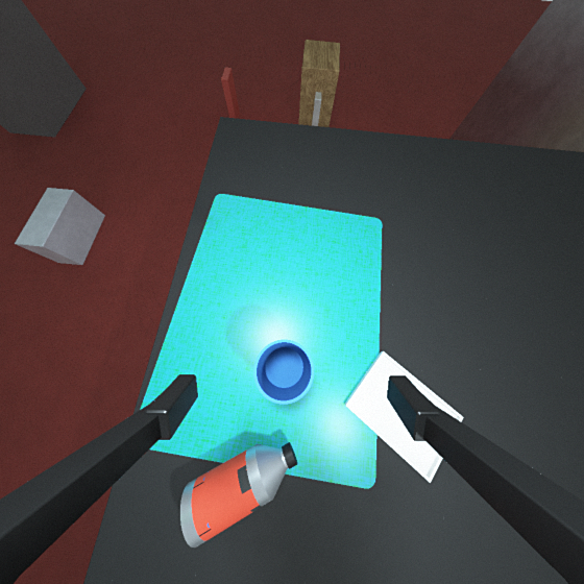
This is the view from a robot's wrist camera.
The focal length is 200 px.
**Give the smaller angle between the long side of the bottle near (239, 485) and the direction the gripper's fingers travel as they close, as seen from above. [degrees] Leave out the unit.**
26

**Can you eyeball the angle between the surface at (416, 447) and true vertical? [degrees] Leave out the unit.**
90

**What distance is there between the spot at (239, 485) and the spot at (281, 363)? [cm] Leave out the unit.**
17.3

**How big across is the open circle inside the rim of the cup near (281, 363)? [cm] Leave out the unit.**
7.2

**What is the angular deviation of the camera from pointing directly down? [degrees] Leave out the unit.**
18

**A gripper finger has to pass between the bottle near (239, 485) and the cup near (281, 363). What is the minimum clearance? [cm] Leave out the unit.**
7.0

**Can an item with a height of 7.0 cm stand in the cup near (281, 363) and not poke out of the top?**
yes

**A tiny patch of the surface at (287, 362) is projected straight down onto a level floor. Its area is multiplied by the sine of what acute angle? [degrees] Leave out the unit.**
90

